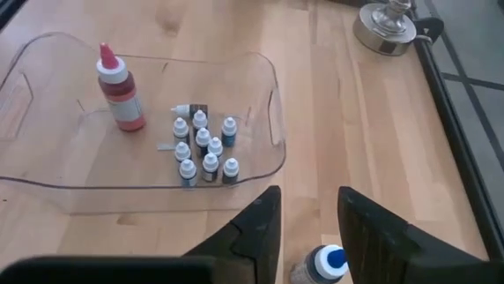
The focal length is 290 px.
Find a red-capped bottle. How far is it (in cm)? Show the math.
Pixel: (116, 82)
Endpoints: (104, 93), (133, 80)
Apparent span = √((133 − 104)² + (93 − 80)²) = 32 px
Real span ≈ 3.3 cm
Distance from the camera = focal length × real span / apparent span = 290 × 3.3 / 32 = 29.9 cm
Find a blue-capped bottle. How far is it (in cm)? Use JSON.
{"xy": [315, 272], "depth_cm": 25.1}
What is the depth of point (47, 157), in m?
0.33
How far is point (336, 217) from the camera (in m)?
0.37
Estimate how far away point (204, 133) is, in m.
0.34
